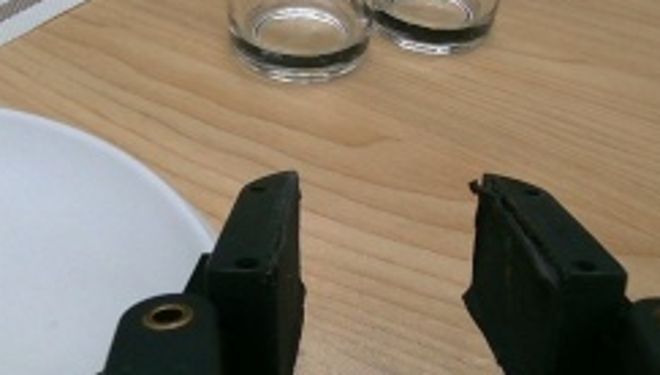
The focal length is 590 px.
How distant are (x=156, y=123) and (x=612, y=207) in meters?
0.16

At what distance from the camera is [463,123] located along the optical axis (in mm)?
218

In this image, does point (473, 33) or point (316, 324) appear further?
point (473, 33)

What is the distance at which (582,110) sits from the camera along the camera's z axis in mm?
230

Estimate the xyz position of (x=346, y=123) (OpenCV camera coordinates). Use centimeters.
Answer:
(0.6, -2.3, 21.3)

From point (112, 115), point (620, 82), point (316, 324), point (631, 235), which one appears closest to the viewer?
point (316, 324)

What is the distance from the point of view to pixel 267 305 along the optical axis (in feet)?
0.24

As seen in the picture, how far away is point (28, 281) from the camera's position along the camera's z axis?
14.8 cm

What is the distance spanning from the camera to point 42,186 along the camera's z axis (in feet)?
0.53

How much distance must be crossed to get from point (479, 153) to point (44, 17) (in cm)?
18.8

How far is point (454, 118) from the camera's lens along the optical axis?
220mm

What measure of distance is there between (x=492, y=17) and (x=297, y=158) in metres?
0.12

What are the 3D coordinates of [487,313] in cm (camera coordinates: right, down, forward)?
(2.5, 2.0, 9.4)

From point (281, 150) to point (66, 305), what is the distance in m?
0.09

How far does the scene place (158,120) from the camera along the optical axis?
20.8 cm

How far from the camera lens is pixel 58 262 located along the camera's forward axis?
151 mm

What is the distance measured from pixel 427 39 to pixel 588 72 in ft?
0.23

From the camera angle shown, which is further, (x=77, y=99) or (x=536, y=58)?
(x=536, y=58)

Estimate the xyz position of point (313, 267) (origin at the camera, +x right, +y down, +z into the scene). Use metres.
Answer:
(-0.004, 0.022, 0.165)

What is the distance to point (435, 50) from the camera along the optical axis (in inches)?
9.86

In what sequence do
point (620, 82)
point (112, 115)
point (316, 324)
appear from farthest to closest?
point (620, 82), point (112, 115), point (316, 324)

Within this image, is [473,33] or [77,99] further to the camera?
[473,33]

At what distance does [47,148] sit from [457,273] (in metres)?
0.12
